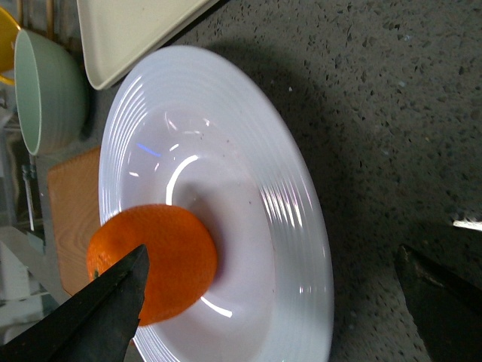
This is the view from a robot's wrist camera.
To bring the fingertips to the plate at (196, 139), the gripper must move 4 cm left, 0 cm up and 10 cm forward.
Measured from the fingertips, the wooden board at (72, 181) is 37 cm away.
